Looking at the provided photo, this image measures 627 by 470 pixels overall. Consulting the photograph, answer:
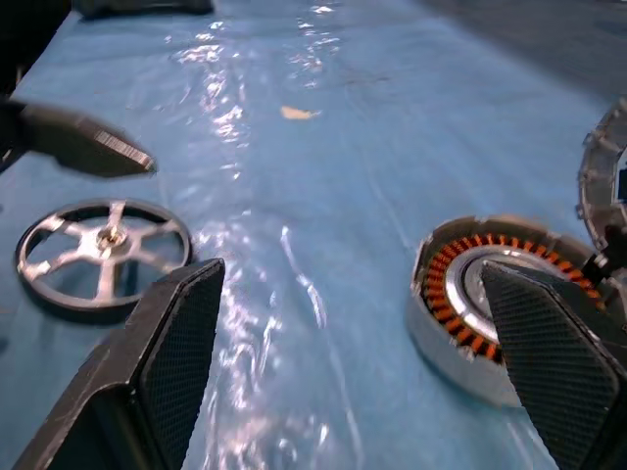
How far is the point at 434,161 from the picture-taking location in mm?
288

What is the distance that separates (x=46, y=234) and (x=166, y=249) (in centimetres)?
6.4

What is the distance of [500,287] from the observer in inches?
3.74

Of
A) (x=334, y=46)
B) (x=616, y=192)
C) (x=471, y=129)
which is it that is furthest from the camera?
(x=334, y=46)

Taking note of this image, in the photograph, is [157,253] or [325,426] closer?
[325,426]

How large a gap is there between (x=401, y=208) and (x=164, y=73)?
0.325m

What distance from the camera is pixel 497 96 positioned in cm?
35.7

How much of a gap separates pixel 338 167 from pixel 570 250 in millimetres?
158

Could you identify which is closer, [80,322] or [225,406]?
[225,406]

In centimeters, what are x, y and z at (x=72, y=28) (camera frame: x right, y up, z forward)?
(-34.5, 30.2, 55.2)

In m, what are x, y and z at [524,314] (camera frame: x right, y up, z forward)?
(0.047, -0.017, 0.084)

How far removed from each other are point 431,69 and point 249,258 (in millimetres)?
309

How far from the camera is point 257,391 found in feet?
0.554

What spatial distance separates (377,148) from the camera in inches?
11.92

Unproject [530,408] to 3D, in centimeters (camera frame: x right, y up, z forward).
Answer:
(4.7, -3.7, 8.1)

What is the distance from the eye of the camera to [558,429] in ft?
0.236

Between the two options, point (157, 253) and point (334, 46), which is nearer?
point (157, 253)

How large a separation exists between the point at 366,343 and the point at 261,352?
5.0cm

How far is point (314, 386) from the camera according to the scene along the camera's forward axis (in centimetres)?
16.9

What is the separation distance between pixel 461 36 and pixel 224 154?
1.166 feet

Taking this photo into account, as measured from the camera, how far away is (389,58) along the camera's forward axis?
43.1cm

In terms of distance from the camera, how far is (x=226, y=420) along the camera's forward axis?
161 mm

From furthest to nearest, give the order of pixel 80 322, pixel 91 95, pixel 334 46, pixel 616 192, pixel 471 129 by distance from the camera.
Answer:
pixel 334 46 > pixel 91 95 > pixel 471 129 > pixel 80 322 > pixel 616 192
